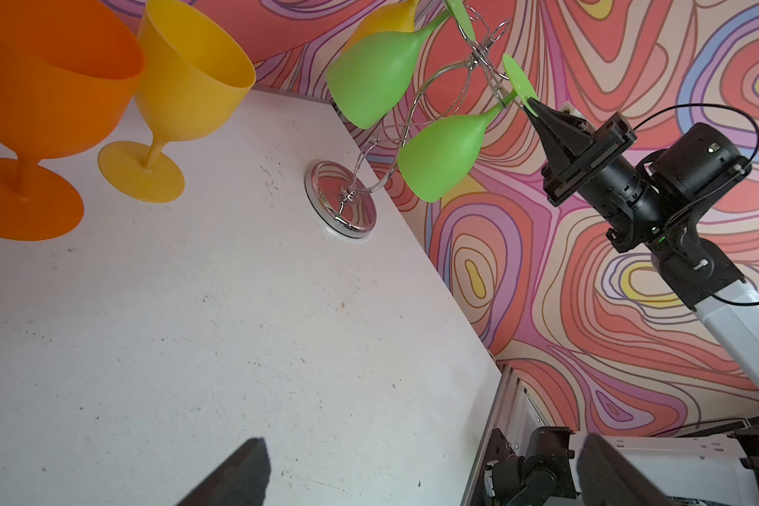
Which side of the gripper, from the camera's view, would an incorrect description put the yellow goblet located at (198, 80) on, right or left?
Right.

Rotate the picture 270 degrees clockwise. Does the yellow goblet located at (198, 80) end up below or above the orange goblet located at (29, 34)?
Above.

